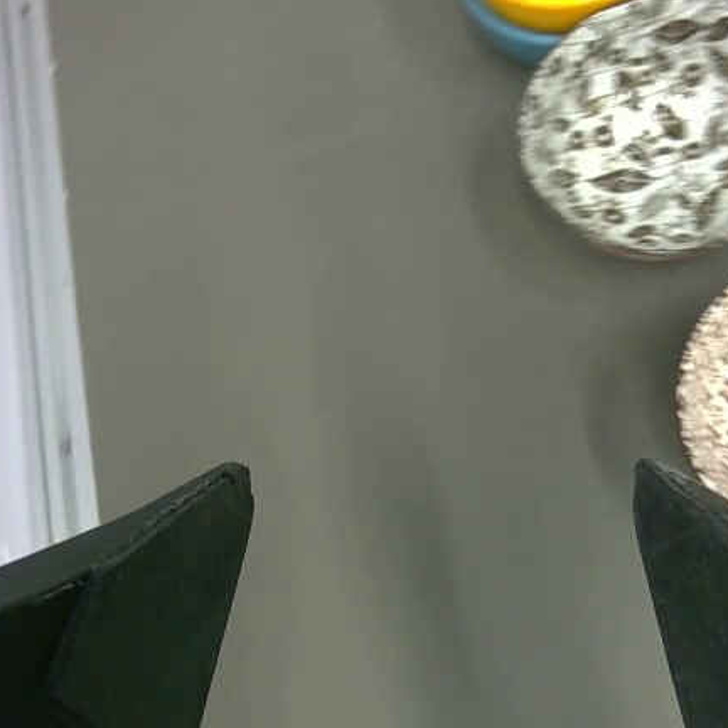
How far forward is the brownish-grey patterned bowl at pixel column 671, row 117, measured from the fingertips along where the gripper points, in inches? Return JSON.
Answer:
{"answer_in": 8.4}
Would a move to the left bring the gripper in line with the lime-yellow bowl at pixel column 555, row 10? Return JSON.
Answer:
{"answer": false}
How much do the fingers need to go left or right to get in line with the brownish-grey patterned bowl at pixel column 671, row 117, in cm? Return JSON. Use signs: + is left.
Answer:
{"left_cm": -10.7}
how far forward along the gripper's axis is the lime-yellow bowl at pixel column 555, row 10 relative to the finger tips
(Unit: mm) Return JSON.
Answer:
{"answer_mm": 226}
